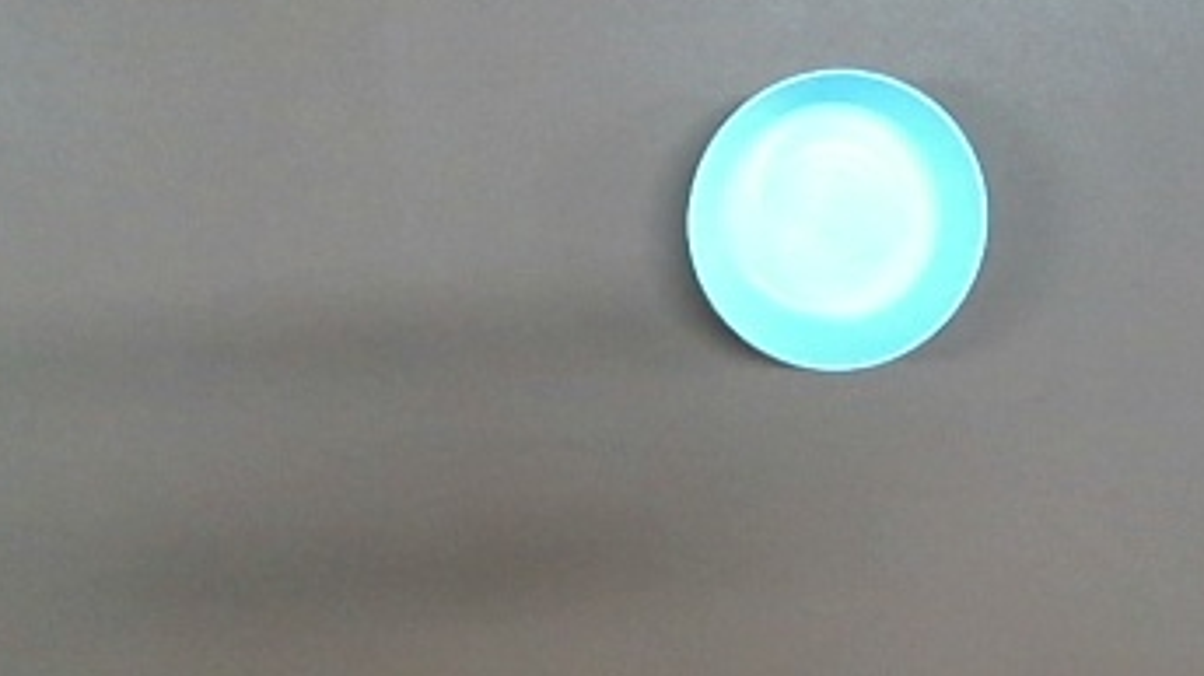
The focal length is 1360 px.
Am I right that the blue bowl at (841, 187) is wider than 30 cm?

No.

